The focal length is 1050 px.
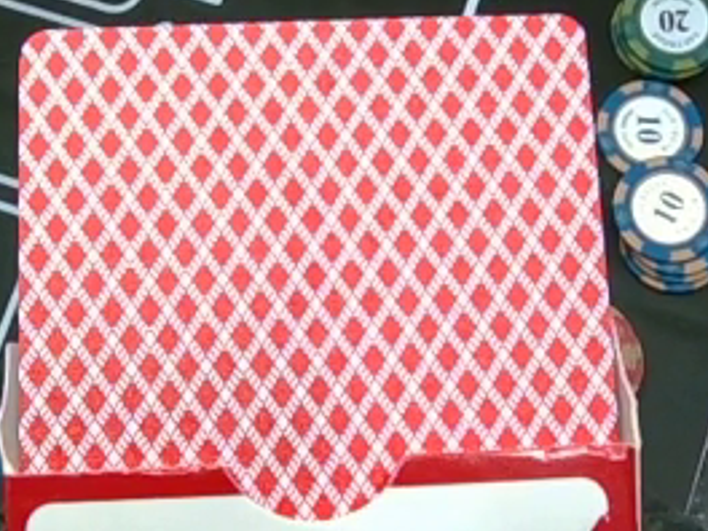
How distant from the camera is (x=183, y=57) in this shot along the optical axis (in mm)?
119

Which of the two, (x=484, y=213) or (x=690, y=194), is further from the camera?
(x=690, y=194)

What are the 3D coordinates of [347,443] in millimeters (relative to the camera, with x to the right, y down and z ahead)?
(-1, 18, 107)

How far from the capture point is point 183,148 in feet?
0.381

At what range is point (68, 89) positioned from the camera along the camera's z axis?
4.63 inches

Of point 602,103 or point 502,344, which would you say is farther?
point 602,103

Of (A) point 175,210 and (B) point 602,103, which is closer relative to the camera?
(A) point 175,210

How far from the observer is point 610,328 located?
11.1 centimetres

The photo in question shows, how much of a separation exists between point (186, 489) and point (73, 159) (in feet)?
0.126

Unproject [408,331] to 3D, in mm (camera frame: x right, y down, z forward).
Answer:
(6, 7, 111)

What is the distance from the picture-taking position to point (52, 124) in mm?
116

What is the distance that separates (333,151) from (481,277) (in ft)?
0.070

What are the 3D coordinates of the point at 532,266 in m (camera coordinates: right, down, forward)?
(0.019, 0.000, 0.113)

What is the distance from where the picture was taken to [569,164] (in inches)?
4.60

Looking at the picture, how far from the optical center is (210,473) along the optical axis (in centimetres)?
10.5

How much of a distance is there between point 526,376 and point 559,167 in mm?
24

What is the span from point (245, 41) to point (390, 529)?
0.056 m

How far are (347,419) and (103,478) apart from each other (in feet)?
0.083

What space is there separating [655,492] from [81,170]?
0.300 metres

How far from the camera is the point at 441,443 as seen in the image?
10.7 cm

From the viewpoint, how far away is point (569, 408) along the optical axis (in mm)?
108
